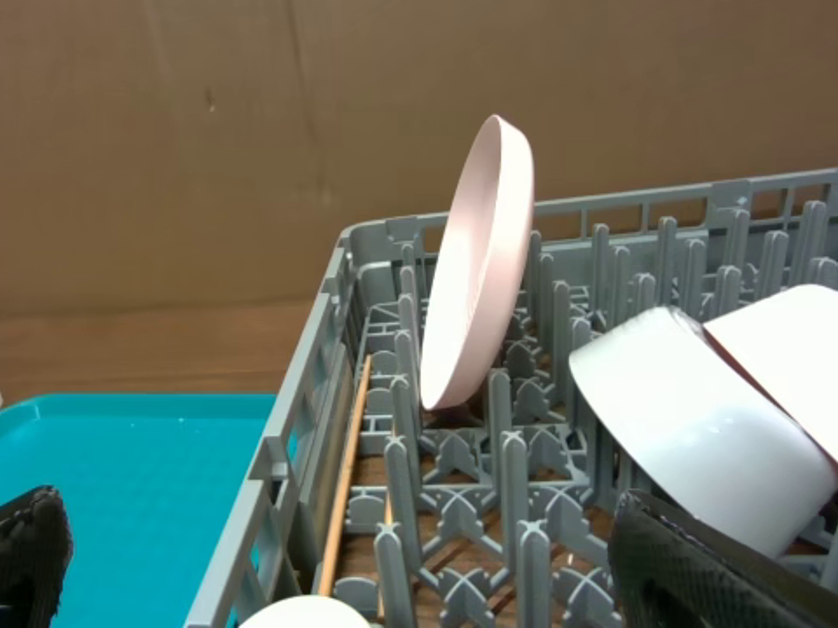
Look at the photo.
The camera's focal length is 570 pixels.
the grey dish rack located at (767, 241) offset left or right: 0.31 m to the right
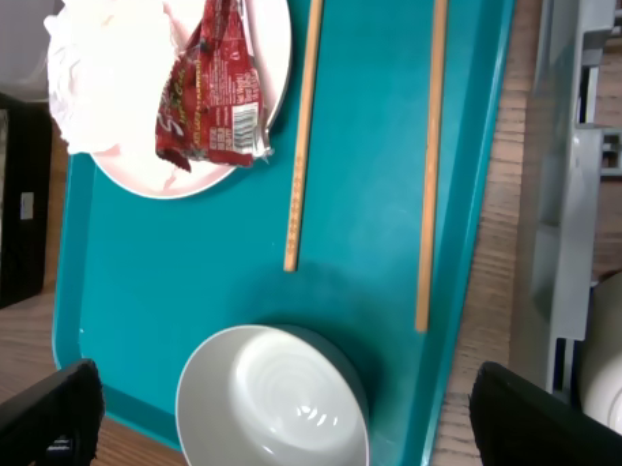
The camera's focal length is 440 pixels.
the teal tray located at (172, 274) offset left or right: 0.08 m to the left
